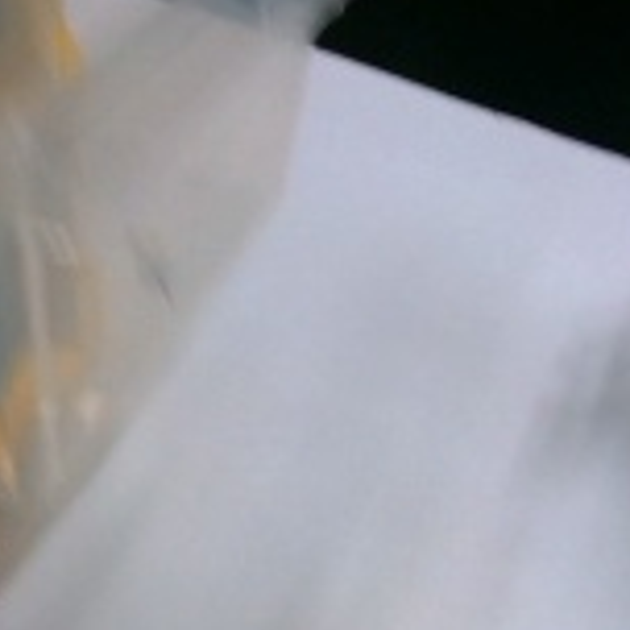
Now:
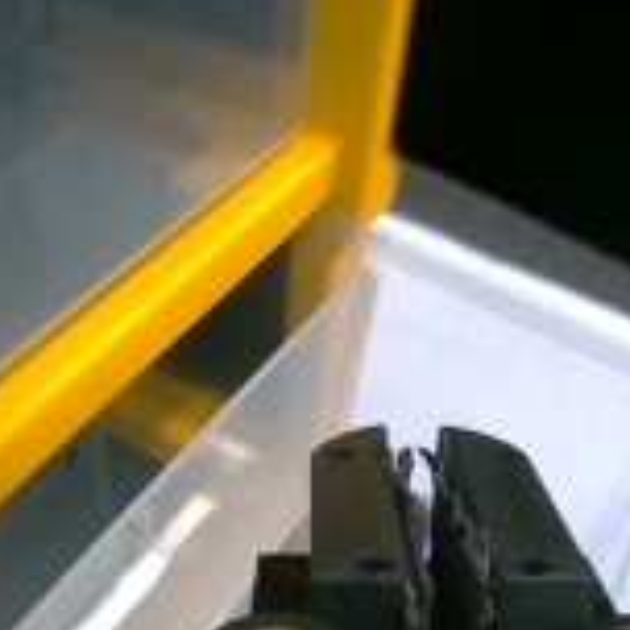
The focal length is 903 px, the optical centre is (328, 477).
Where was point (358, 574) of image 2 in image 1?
on the gripper
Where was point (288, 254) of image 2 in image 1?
out of view
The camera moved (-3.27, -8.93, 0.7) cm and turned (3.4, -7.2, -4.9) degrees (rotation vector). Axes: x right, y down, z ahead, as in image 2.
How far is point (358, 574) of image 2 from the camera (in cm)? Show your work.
In image 1: it moves with the camera, so can't triangulate
Depth by eye ≈ 8.1 cm
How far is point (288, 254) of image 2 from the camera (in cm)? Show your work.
In image 1: out of view, so can't triangulate
Depth by eye ≈ 19.2 cm
